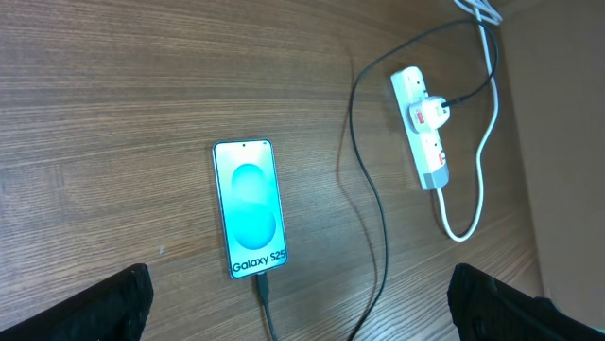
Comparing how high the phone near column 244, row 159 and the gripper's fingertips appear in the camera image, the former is higher.
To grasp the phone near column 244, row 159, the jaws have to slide left.
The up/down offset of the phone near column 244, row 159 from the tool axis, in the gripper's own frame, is 6.4 cm down.
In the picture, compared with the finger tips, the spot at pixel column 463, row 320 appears lower.
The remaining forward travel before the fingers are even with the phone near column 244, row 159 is 23.6 cm.
